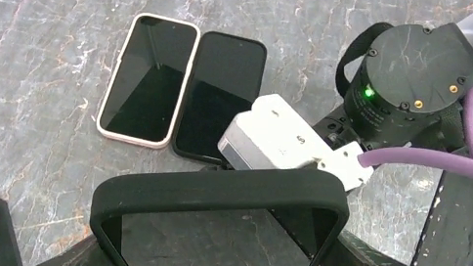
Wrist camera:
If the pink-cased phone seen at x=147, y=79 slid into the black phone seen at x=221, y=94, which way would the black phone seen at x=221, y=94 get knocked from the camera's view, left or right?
right
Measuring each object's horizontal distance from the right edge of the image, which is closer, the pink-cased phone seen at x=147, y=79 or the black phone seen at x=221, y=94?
the black phone
